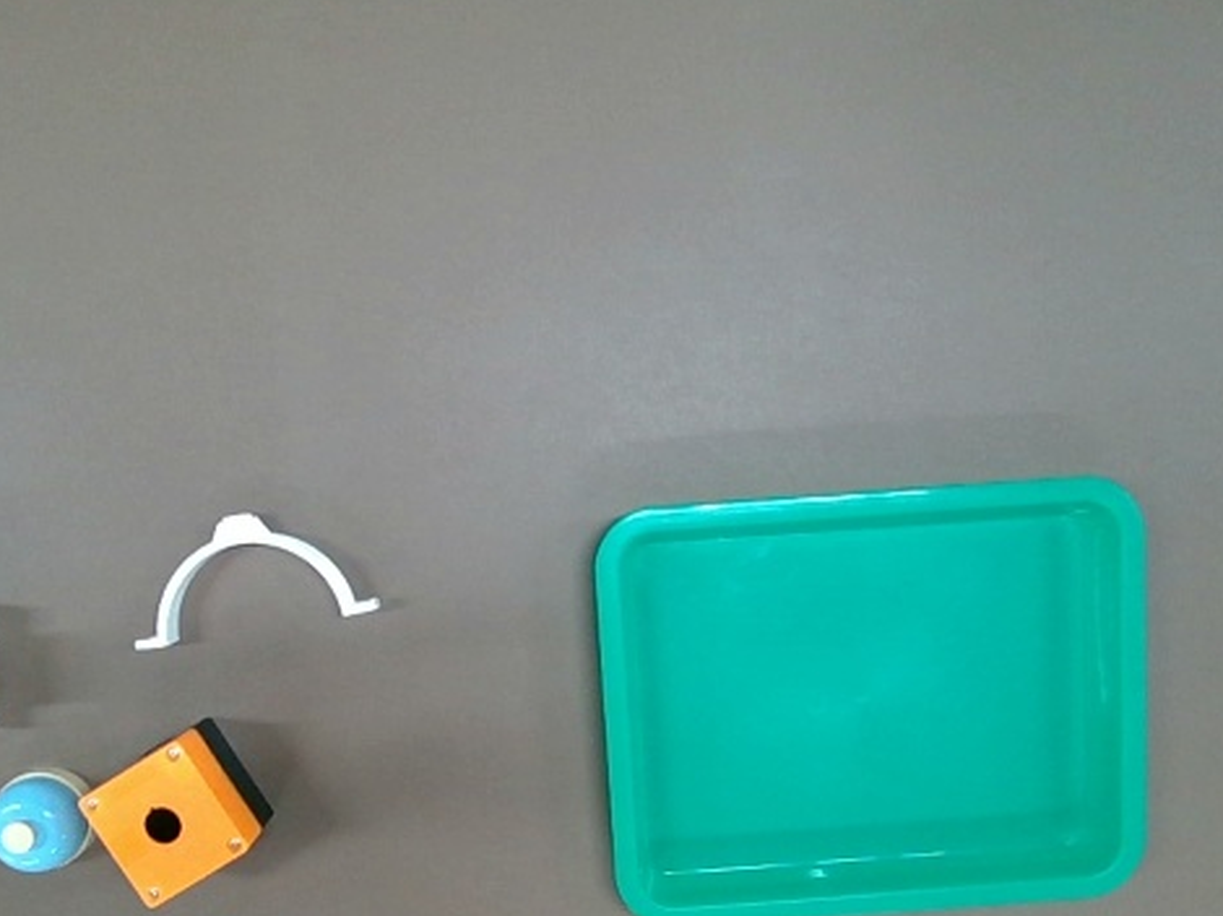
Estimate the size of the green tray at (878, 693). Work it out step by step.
Real span ≈ 33.3 cm
Edge pixels: (607, 721), (1144, 683)
Apparent span = √((1144 - 607)² + (721 - 683)²) = 538 px
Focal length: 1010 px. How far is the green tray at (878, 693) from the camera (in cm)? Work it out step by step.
Depth = focal length × real span / apparent span = 1010 × 33.3 / 538 = 62.5 cm
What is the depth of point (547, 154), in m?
0.606
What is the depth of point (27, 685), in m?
0.643
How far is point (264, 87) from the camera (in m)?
0.601
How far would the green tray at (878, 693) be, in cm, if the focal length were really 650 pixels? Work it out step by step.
Depth = focal length × real span / apparent span = 650 × 33.3 / 538 = 40.2 cm
